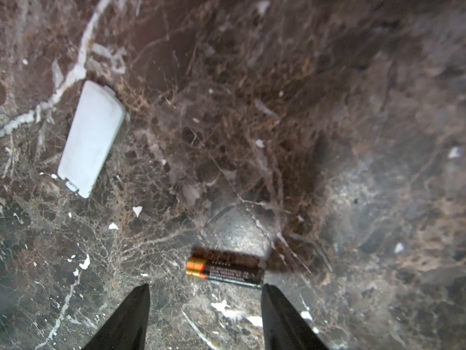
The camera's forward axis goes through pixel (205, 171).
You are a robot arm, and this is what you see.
To reach the marble, what x, y, z offset in cm should be added to the fingertip position? Axes are the camera's: x right, y down, z forward. (4.0, -6.2, -1.4)
Express the battery's location in a fingertip-centered frame whose axes match the camera (x right, y down, z forward). Units: cm. (0.2, -0.5, 1.5)
